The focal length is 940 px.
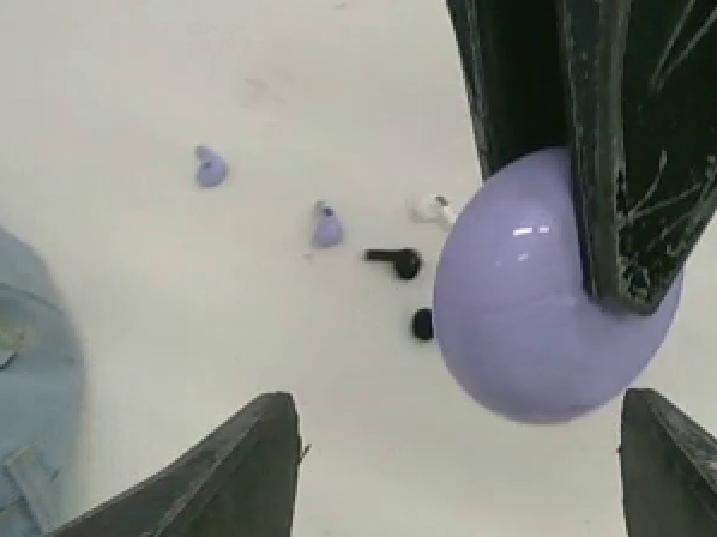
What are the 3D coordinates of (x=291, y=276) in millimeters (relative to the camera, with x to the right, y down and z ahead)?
(-34, 5, 507)

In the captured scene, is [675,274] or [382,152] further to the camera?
[382,152]

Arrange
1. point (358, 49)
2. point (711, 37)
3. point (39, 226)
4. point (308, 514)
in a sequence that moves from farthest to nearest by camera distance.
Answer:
1. point (358, 49)
2. point (39, 226)
3. point (308, 514)
4. point (711, 37)

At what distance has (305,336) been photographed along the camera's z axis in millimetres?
479

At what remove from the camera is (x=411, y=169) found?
21.57 inches

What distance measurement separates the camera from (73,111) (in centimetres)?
61.2

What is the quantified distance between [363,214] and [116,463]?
0.610 ft

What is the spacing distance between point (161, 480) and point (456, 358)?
5.8 centimetres

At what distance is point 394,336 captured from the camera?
473 millimetres

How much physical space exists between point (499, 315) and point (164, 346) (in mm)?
362

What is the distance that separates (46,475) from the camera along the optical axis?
1.317 ft

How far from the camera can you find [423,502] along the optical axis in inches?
16.31

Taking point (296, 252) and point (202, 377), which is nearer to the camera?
point (202, 377)

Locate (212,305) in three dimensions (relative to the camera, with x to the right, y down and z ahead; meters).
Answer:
(-0.075, 0.020, 0.499)

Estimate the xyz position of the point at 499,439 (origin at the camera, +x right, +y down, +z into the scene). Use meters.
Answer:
(0.066, 0.080, 0.429)

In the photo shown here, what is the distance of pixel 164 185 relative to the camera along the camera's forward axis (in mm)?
561

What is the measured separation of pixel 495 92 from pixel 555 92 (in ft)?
0.04

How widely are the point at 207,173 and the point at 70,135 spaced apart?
0.10 metres

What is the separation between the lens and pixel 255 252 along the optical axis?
0.52 meters

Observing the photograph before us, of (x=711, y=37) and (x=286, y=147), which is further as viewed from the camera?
(x=286, y=147)

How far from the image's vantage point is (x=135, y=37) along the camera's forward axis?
2.153ft

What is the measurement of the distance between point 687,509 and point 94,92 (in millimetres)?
578

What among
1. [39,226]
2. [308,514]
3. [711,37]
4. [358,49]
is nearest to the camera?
[711,37]
